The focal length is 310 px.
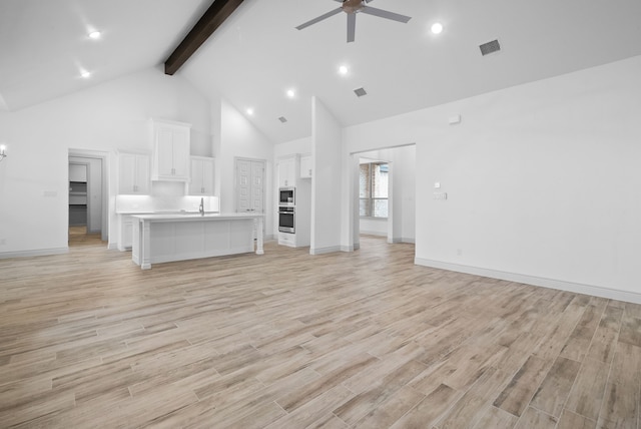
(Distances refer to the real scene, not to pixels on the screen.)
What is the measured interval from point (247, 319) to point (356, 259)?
11.6ft

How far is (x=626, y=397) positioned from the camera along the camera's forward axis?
1.85 m

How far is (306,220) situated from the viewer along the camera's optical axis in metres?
8.00

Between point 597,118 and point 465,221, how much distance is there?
6.92 feet

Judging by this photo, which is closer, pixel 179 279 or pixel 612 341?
pixel 612 341

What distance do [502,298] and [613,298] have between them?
1.36 m

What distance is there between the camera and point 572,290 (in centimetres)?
410

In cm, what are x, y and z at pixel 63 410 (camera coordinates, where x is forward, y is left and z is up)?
(167, 137, -104)

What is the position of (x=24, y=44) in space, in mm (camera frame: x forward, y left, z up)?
(3693, 3494, 2004)

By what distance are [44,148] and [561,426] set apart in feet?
28.7

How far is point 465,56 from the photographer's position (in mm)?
4488

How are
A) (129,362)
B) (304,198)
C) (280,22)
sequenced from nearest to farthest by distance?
(129,362) < (280,22) < (304,198)

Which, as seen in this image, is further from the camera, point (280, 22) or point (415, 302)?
point (280, 22)

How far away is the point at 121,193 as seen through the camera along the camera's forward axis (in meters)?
7.20

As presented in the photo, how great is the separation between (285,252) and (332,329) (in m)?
4.41

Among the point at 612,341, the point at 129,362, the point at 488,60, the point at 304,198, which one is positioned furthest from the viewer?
the point at 304,198

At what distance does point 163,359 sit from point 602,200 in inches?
199

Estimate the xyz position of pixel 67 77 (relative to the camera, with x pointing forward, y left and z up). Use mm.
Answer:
(5699, 4608, 2491)

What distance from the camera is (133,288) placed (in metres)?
4.05

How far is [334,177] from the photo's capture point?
23.4ft

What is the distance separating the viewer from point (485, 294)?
393 centimetres

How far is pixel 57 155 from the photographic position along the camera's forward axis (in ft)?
21.5

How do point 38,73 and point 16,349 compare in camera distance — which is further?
point 38,73
